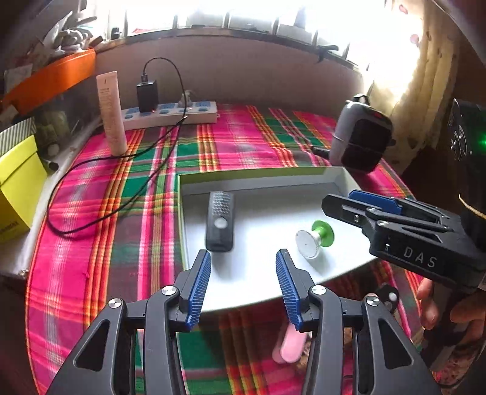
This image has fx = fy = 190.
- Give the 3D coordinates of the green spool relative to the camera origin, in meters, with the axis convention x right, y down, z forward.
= (0.084, 0.023, 0.184)
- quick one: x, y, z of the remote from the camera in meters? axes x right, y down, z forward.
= (-0.022, 0.018, 0.178)
